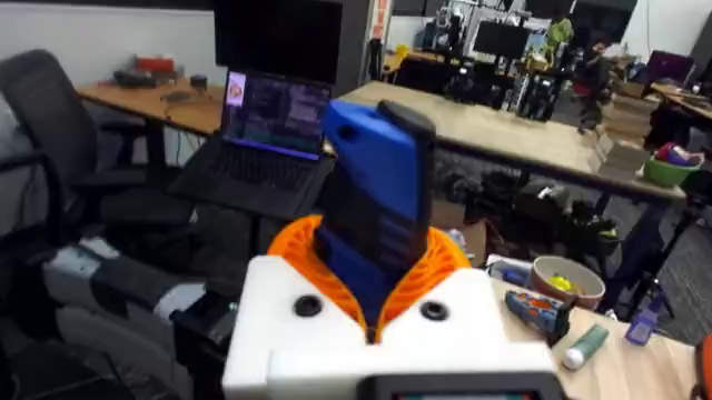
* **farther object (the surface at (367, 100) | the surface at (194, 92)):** surface at (367, 100)
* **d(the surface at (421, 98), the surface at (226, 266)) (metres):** 1.58
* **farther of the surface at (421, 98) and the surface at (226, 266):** surface at (421, 98)
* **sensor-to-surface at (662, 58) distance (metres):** 5.49
